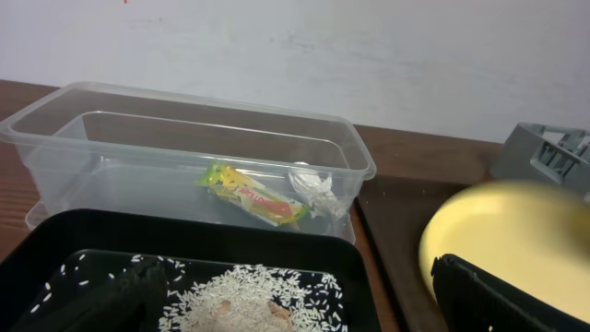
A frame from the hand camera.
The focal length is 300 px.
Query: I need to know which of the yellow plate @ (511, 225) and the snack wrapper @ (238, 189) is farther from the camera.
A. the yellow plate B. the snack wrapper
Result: A
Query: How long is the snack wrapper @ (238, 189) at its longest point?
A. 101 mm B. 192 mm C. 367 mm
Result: A
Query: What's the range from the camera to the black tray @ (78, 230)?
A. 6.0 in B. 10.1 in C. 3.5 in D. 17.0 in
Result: B
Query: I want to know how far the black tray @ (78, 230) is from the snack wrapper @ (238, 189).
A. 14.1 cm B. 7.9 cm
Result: A
